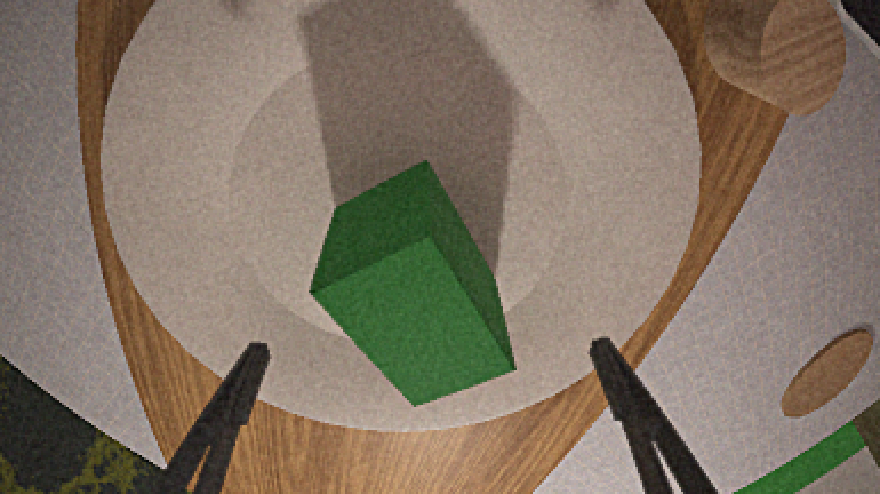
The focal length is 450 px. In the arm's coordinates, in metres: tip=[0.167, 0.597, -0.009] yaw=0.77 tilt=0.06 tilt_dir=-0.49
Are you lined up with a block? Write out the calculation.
Block: at (414, 289)
Spot straight below the gripper: (428, 318)
Offset right in the image: about -0.003 m
Offset up in the image: about 0.010 m
Image right, in the arm's axes = (cos(yaw), sin(yaw)) = (cos(0.77), sin(0.77)) = (0.718, 0.696)
Image up, in the arm's axes = (-sin(yaw), cos(yaw)) = (-0.696, 0.718)
Move = offset right * image right + offset up * image up = -0.003 * (0.718, 0.696) + 0.010 * (-0.696, 0.718) = (-0.009, 0.005) m
Target = tip + move = (0.167, 0.597) + (-0.009, 0.005) = (0.158, 0.602) m
Distance to move = sqrt((-0.009)^2 + 0.005^2) = 0.010 m
Lined up (within 0.02 m)? 0.010 < 0.02, so yes
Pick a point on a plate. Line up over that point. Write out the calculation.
Plate: at (380, 88)
Spot straight below the gripper: (428, 318)
Offset right in the image: about -0.013 m
Offset up in the image: about 0.049 m
Image right, in the arm's axes = (cos(yaw), sin(yaw)) = (cos(0.77), sin(0.77)) = (0.718, 0.696)
Image up, in the arm's axes = (-sin(yaw), cos(yaw)) = (-0.696, 0.718)
Move = offset right * image right + offset up * image up = -0.013 * (0.718, 0.696) + 0.049 * (-0.696, 0.718) = (-0.043, 0.026) m
Target = tip + move = (0.167, 0.597) + (-0.043, 0.026) = (0.124, 0.623) m
Distance to move = sqrt((-0.043)^2 + 0.026^2) = 0.050 m
Lined up to begin with (within 0.02 m)? 0.050 >= 0.02, so no
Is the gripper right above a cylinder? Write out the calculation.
Cylinder: at (776, 44)
Spot straight below the gripper: (428, 318)
Offset right in the image: about 0.097 m
Offset up in the image: about 0.077 m
Image right, in the arm's axes = (cos(yaw), sin(yaw)) = (cos(0.77), sin(0.77)) = (0.718, 0.696)
Image up, in the arm's axes = (-sin(yaw), cos(yaw)) = (-0.696, 0.718)
Move = offset right * image right + offset up * image up = 0.097 * (0.718, 0.696) + 0.077 * (-0.696, 0.718) = (0.016, 0.123) m
Target = tip + move = (0.167, 0.597) + (0.016, 0.123) = (0.183, 0.720) m
Distance to move = sqrt(0.016^2 + 0.123^2) = 0.124 m
Lined up (within 0.02 m)? 0.124 >= 0.02, so no
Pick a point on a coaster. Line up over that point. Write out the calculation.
Coaster: at (826, 373)
Spot straight below the gripper: (428, 318)
Offset right in the image: about 0.283 m
Offset up in the image: about -0.113 m
Image right, in the arm's axes = (cos(yaw), sin(yaw)) = (cos(0.77), sin(0.77)) = (0.718, 0.696)
Image up, in the arm's axes = (-sin(yaw), cos(yaw)) = (-0.696, 0.718)
Move = offset right * image right + offset up * image up = 0.283 * (0.718, 0.696) + (-0.113) * (-0.696, 0.718) = (0.282, 0.116) m
Target = tip + move = (0.167, 0.597) + (0.282, 0.116) = (0.449, 0.713) m
Distance to move = sqrt(0.282^2 + 0.116^2) = 0.305 m
Lined up to begin with (within 0.02 m)? 0.305 >= 0.02, so no
